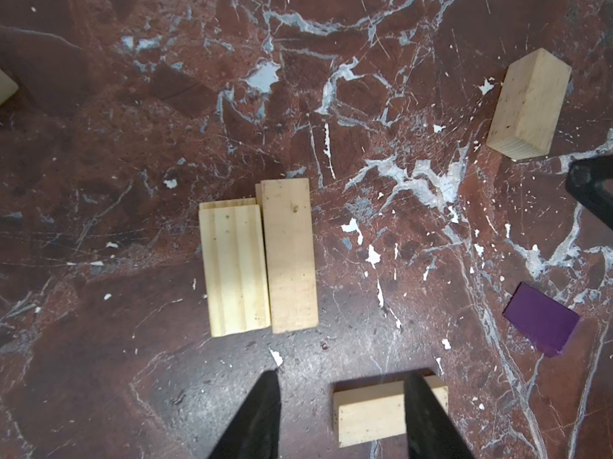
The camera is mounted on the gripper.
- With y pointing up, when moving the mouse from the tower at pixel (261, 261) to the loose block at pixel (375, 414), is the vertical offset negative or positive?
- Negative.
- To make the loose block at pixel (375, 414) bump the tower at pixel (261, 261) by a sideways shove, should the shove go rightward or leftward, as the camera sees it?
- Leftward.
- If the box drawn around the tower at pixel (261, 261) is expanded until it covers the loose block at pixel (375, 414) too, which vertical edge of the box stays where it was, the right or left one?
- Left.
